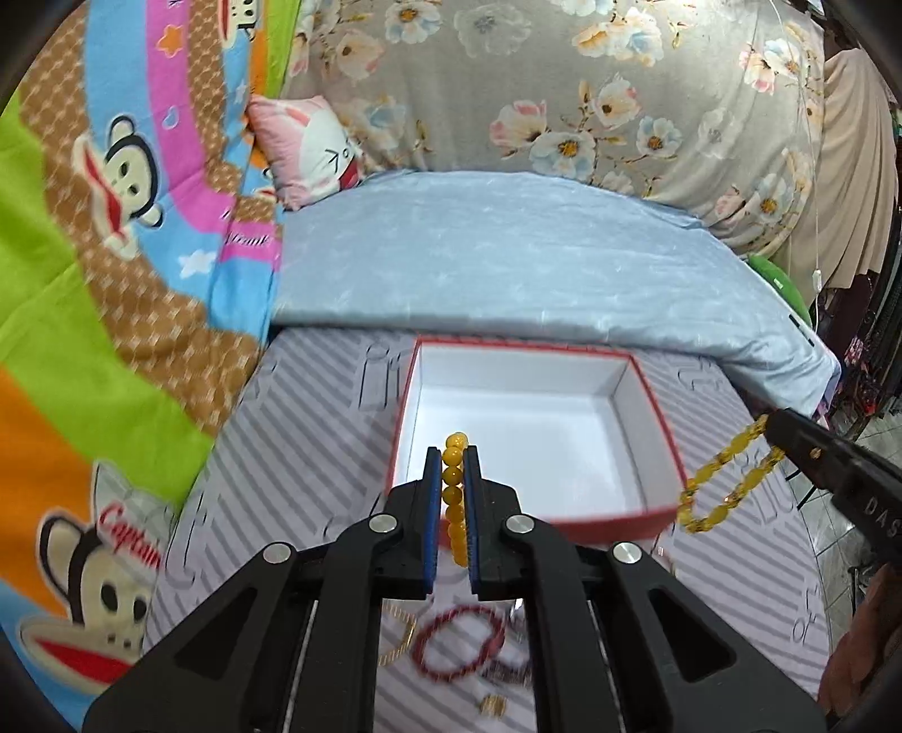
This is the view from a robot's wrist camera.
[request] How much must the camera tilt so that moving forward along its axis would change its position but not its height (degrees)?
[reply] 41°.
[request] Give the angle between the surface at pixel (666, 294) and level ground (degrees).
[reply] 1°.
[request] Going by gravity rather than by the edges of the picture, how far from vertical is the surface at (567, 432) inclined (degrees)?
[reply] 89°.
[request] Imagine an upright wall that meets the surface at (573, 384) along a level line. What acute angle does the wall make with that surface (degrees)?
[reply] 5°.
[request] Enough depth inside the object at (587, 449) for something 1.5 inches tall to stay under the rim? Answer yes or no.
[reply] Yes.
